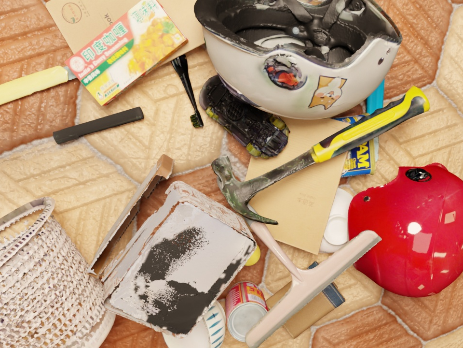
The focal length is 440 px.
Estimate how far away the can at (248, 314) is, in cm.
71.4
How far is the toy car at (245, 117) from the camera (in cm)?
68.3
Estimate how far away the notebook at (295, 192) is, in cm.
69.9
